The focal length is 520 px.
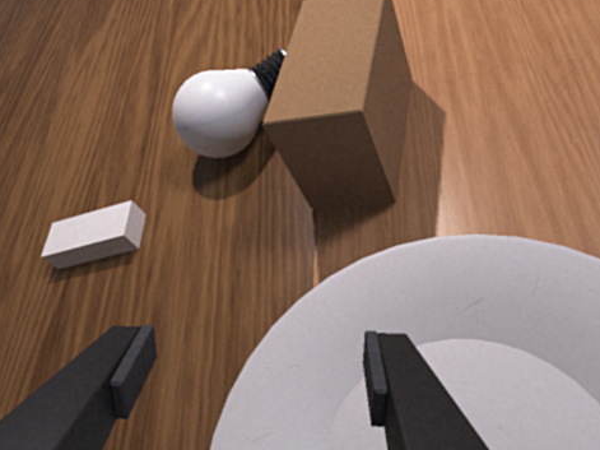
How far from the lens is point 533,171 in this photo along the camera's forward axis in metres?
0.259

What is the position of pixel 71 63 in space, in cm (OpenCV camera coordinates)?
(-23.2, -16.5, 53.1)

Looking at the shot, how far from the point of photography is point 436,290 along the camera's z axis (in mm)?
228

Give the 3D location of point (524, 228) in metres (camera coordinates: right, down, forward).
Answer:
(0.105, 0.002, 0.243)

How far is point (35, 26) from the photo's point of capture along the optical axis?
62.9cm

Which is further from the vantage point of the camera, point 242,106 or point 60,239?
point 60,239

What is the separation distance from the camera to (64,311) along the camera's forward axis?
0.326m

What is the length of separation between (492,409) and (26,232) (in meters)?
0.343

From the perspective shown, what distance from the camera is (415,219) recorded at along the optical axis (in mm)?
268

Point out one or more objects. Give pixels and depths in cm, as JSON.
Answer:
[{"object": "box", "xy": [343, 100], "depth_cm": 23.5}, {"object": "bulb", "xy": [224, 106], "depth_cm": 31.3}, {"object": "block", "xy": [94, 235], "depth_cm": 33.2}]

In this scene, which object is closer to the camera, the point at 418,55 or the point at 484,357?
the point at 484,357

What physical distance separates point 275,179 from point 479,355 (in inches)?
6.47

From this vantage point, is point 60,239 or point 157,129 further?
point 157,129

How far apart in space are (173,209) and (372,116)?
16.0 cm

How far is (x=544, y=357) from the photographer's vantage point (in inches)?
8.01

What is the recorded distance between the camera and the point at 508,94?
11.55 inches

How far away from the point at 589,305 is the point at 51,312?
29.9 cm

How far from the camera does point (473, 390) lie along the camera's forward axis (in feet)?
0.677
